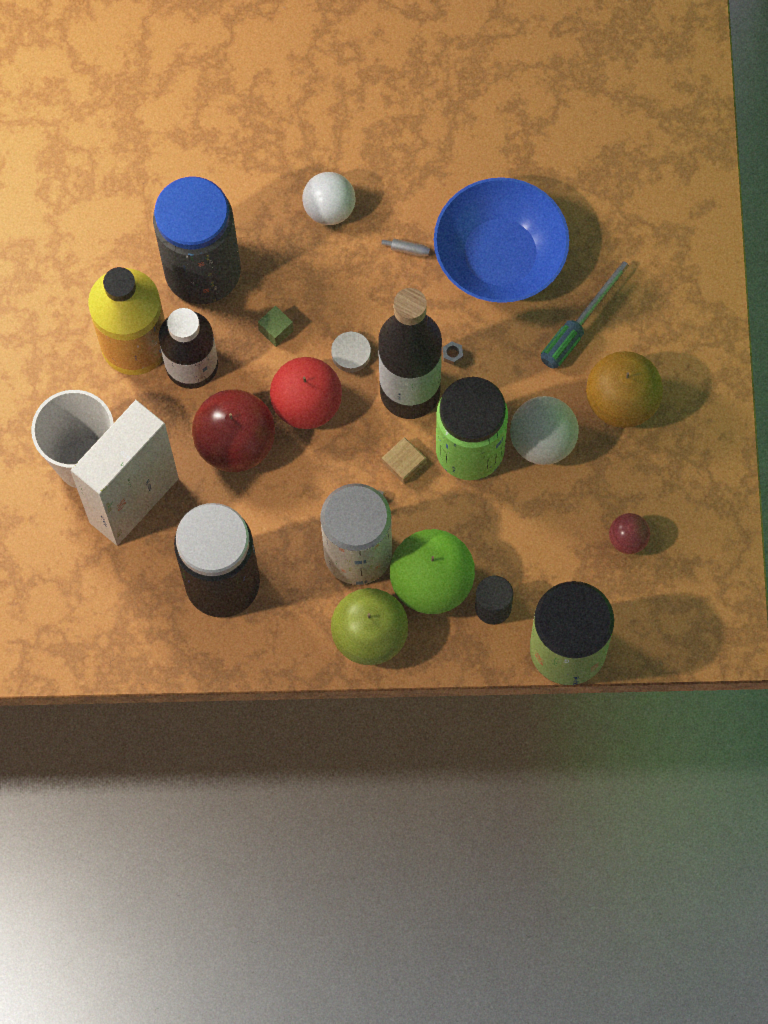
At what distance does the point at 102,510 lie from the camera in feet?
8.52

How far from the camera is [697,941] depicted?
3202mm

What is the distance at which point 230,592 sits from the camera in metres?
2.59

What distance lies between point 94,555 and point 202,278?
0.951ft

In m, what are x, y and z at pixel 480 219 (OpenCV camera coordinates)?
(0.097, -0.295, 2.790)

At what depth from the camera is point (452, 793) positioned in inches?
128.24

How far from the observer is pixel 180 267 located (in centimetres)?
268.2

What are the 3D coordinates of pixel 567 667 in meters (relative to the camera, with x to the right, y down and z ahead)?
(0.171, 0.145, 2.582)

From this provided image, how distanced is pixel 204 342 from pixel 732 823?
97.4 cm

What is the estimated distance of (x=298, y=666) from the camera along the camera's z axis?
265.8cm

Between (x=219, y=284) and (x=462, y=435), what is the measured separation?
312mm

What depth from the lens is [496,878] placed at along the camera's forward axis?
322.6 cm

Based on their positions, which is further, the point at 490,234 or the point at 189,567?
the point at 490,234

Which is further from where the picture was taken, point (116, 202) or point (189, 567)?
point (116, 202)

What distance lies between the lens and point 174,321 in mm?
2647

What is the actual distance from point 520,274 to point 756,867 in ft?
2.78
